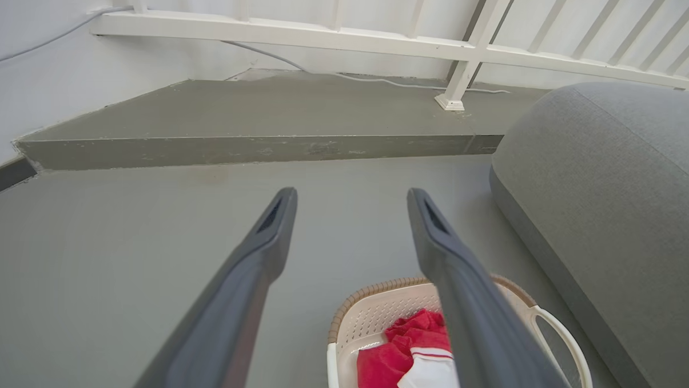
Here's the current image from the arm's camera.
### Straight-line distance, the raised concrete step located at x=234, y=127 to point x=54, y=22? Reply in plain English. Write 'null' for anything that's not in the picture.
13.1 in

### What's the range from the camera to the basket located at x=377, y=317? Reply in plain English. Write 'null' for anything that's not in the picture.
15.2 in or so.

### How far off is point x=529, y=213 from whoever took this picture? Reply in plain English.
Its depth is about 20.4 in.

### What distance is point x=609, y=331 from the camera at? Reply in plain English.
Looks like 15.9 in.

